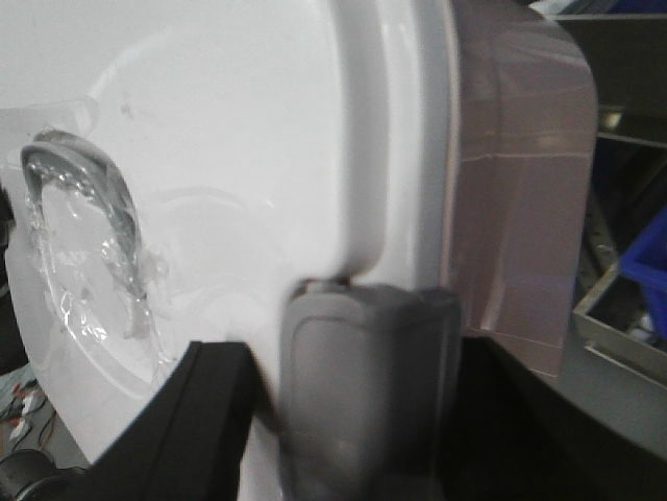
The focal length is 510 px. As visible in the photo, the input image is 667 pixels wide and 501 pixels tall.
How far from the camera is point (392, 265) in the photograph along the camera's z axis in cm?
8.5

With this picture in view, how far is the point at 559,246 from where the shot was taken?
132mm

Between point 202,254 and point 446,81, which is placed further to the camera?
point 202,254

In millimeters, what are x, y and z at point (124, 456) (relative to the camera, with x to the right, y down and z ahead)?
(-28, 30, 71)

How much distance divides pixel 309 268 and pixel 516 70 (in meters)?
0.056

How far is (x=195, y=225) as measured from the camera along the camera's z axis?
11.5cm

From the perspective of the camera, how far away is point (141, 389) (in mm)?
170

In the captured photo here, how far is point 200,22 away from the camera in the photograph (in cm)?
9.4

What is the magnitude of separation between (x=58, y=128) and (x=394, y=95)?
0.114m

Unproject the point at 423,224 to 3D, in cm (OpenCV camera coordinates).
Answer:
(1.4, -0.1, 8.3)

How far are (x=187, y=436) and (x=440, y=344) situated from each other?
4.0 cm

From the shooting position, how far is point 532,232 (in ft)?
0.392

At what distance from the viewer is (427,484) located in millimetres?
89

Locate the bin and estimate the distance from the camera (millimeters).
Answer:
(230, 157), 100 millimeters

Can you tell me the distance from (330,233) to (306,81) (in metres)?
0.024

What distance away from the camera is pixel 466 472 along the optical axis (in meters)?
0.086

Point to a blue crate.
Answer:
(648, 271)

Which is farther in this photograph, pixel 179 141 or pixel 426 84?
pixel 179 141
